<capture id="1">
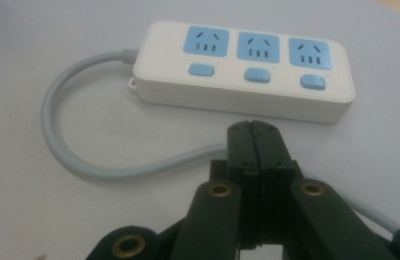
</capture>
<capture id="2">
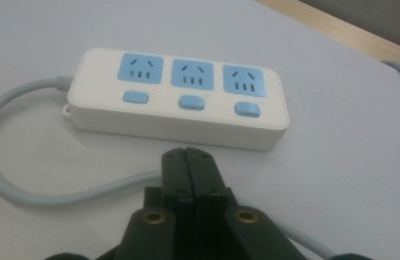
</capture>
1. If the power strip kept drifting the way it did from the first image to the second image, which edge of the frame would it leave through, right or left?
left
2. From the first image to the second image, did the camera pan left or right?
right
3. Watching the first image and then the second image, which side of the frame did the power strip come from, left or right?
right
